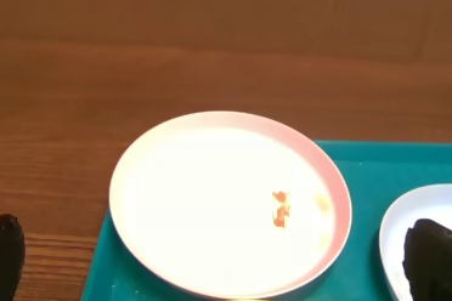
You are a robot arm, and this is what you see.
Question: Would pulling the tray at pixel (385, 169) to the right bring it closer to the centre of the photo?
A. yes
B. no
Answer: B.

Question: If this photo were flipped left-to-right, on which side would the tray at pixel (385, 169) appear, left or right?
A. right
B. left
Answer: B.

